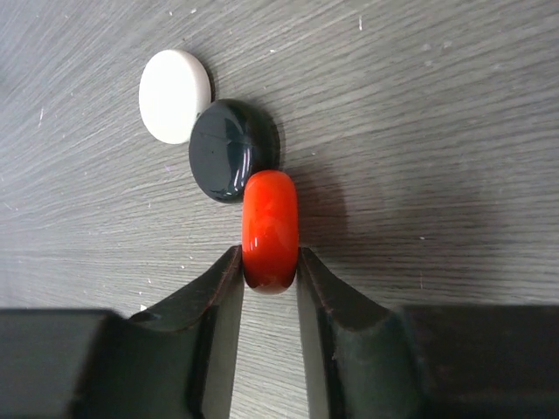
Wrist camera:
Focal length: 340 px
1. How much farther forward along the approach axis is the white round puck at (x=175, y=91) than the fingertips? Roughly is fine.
8 centimetres
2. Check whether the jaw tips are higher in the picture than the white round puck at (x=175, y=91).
no
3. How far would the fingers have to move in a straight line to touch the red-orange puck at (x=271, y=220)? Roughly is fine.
3 centimetres
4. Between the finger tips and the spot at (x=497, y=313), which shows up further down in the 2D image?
the spot at (x=497, y=313)
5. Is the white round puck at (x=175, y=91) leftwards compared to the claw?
yes
